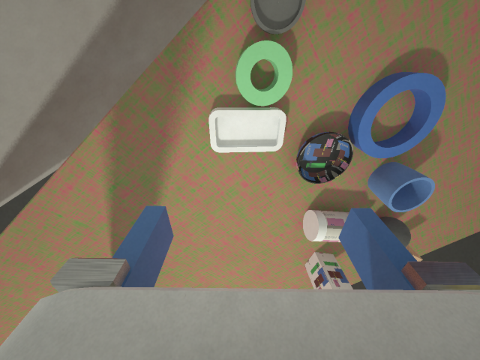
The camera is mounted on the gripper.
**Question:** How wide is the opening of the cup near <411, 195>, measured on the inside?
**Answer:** approx. 0.06 m

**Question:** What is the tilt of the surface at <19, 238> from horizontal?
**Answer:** approx. 0 deg

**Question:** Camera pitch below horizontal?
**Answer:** approx. 57 deg

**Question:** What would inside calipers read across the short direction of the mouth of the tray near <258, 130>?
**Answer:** approx. 0.04 m

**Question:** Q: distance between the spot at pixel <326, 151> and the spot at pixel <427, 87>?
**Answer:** approx. 0.13 m

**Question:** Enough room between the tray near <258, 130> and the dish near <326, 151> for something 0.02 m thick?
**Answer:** yes

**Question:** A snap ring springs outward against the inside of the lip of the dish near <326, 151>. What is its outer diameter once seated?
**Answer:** approx. 0.08 m

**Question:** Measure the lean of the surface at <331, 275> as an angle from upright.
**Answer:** approx. 0 deg

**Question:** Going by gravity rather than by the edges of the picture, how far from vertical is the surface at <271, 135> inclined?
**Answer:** approx. 90 deg

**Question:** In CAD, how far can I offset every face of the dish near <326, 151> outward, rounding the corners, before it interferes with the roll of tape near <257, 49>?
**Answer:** approx. 0.07 m

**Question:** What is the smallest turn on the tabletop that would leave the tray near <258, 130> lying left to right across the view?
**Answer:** approx. 1 deg

